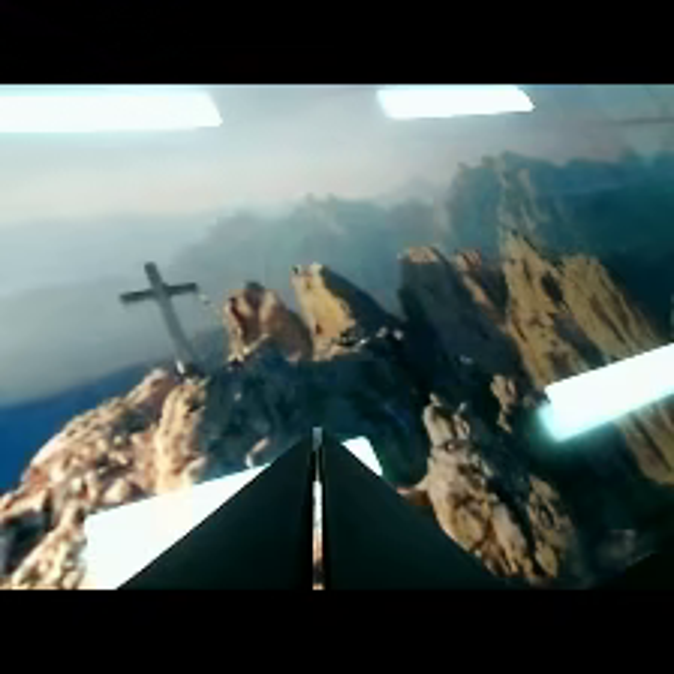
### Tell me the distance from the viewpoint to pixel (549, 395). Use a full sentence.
The depth of pixel (549, 395) is 58.1cm.

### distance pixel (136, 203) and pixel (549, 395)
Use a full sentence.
A straight line from pixel (136, 203) to pixel (549, 395) would be 35.7cm long.

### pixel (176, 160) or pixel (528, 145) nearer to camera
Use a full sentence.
Between pixel (176, 160) and pixel (528, 145), the one that comes first in depth is pixel (176, 160).

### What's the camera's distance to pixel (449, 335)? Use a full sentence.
Measured from the camera, pixel (449, 335) is 57.8cm away.

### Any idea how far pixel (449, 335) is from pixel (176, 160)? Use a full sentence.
The segment joining pixel (449, 335) and pixel (176, 160) has a length of 26.0cm.

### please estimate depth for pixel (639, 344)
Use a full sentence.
Pixel (639, 344) lies at roughly 65.4cm from the camera.

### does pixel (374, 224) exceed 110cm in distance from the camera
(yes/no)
no

